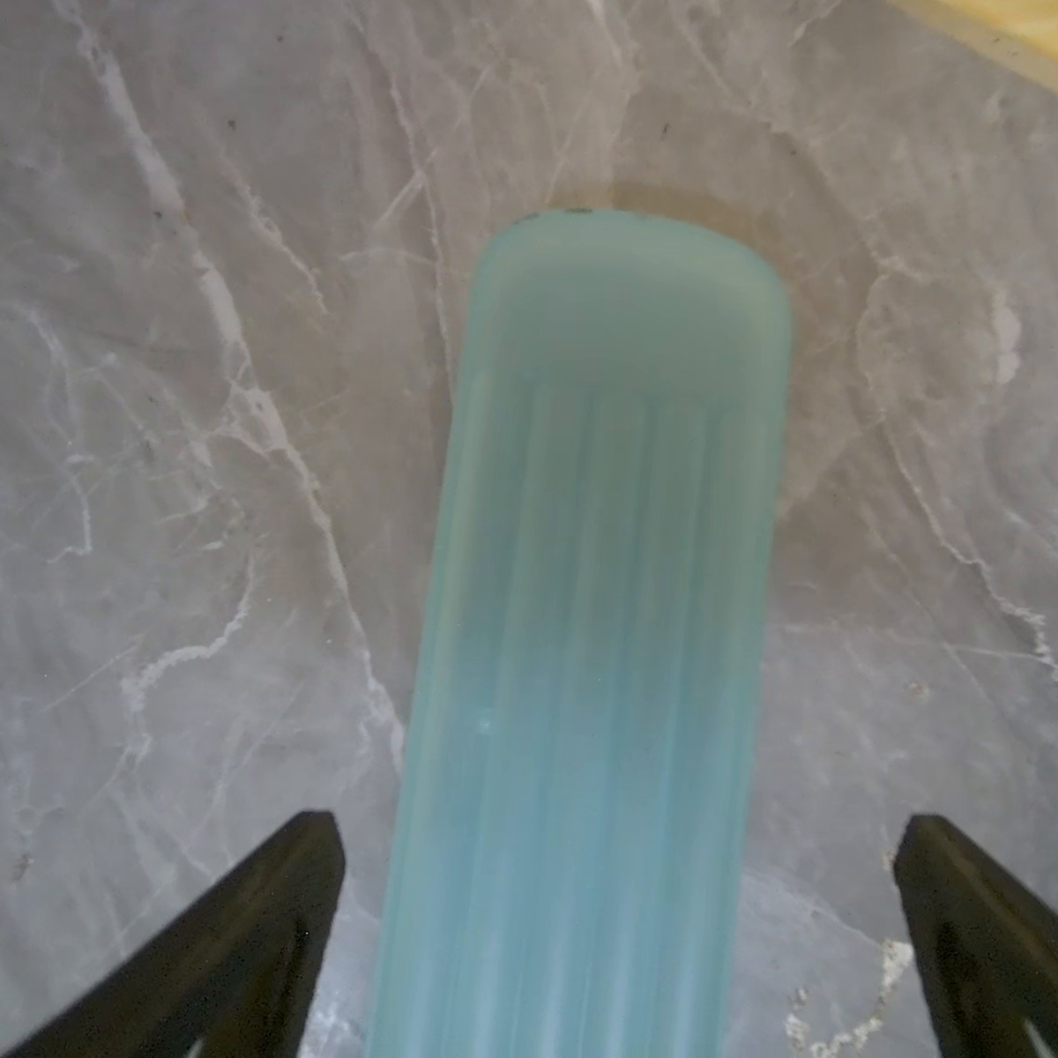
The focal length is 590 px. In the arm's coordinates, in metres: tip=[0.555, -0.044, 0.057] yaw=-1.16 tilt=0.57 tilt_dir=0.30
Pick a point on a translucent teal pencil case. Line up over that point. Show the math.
Translucent teal pencil case: at (602, 594)
Spot straight below the gripper: (596, 756)
Error right in the picture ≈ 0.002 m
Error up in the picture ≈ 0.036 m
Picture right, in the arm's axes = (cos(yaw), sin(yaw)) = (cos(-1.16), sin(-1.16)) = (0.399, -0.917)
Picture up, in the arm's axes = (-sin(yaw), cos(yaw)) = (0.917, 0.399)
Move = error right × picture right + error up × picture up = 0.002 × (0.399, -0.917) + 0.036 × (0.917, 0.399) = (0.034, 0.013) m
Goal = tip + move = (0.555, -0.044) + (0.034, 0.013) = (0.589, -0.031) m
Distance to move = √(0.034² + 0.013²) = 0.036 m
Lined up before moving (within 0.02 m)? 0.036 ≥ 0.02, so no
